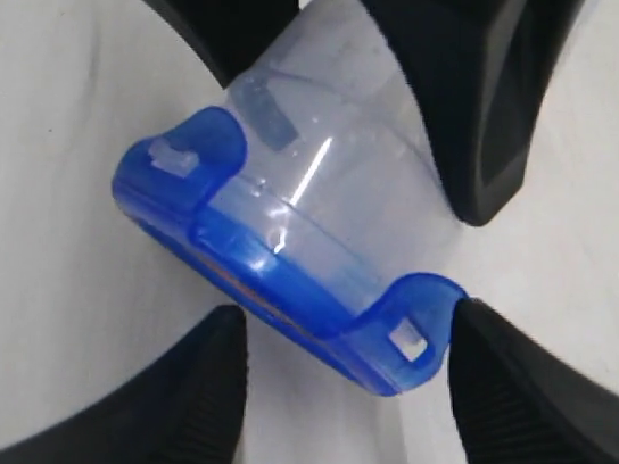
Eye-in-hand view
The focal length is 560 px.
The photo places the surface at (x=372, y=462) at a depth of 19.1 centimeters.
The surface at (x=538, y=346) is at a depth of 9.4 centimeters.
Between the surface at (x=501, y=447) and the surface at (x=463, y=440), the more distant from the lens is the surface at (x=463, y=440).
